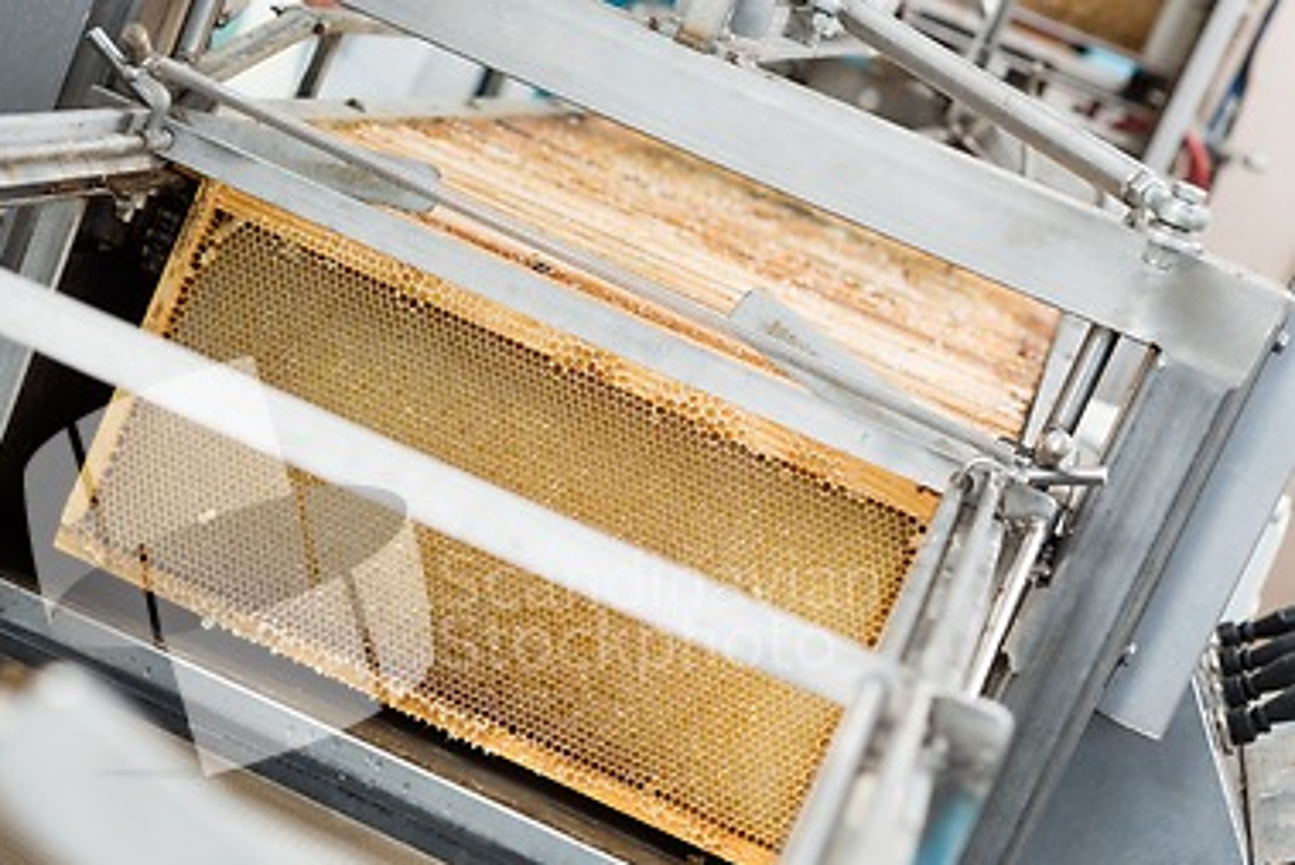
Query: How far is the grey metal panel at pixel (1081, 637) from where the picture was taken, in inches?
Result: 59.5 in
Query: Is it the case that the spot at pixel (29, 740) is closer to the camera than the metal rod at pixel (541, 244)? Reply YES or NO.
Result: YES
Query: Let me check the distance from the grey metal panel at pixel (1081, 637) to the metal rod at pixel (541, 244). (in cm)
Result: 34.2 cm
